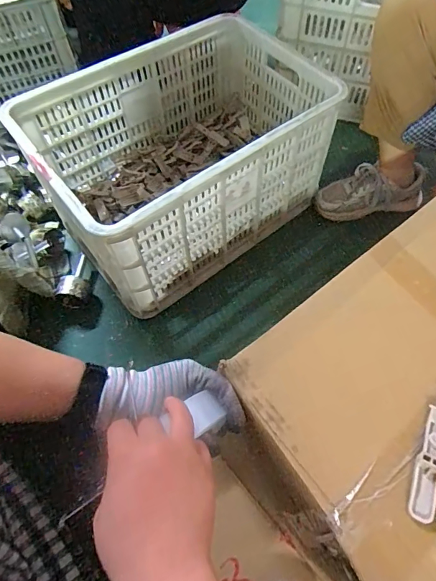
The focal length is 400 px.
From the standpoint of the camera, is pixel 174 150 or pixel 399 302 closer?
pixel 399 302

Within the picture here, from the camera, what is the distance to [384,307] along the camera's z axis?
463 millimetres

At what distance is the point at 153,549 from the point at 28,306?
0.658 meters

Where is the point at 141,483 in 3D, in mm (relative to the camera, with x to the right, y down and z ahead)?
(-49, 124, 282)

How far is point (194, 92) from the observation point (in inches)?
36.60

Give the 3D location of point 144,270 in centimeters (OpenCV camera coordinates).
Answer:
(-12.9, -3.9, 72.2)

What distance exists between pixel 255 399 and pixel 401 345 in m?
0.174

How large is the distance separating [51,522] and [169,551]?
0.237 meters

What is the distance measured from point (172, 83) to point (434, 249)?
0.682m

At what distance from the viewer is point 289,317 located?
455 mm

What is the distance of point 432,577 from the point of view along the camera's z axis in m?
0.345

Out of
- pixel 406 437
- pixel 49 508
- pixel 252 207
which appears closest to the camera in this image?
pixel 406 437

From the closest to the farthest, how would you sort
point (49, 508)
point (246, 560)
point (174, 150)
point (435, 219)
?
point (49, 508), point (435, 219), point (246, 560), point (174, 150)

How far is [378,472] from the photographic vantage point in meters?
0.384

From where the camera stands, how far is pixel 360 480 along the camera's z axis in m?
0.382

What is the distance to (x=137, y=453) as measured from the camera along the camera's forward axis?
0.967 feet

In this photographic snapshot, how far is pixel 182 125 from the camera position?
0.990m

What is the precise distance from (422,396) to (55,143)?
79.7cm

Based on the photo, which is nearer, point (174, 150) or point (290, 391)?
point (290, 391)

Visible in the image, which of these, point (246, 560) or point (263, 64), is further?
point (263, 64)

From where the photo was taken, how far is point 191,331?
0.849 meters

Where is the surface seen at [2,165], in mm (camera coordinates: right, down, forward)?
(-535, -317, 1022)

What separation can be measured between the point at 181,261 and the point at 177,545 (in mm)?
527
